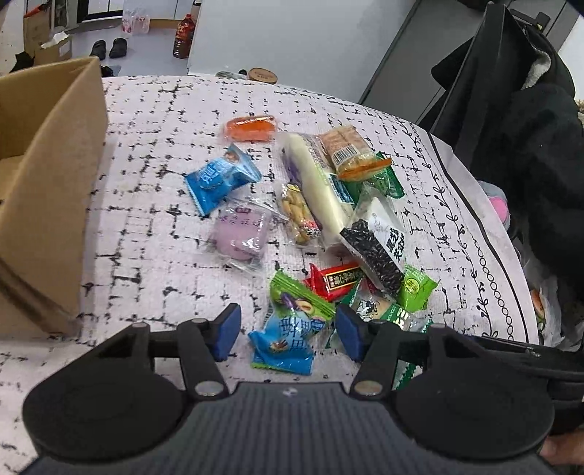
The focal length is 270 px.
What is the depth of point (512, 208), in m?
0.34
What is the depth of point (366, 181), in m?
0.23
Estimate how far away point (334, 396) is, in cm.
5.6
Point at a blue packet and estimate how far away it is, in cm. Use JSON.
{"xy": [232, 170], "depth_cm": 20.3}
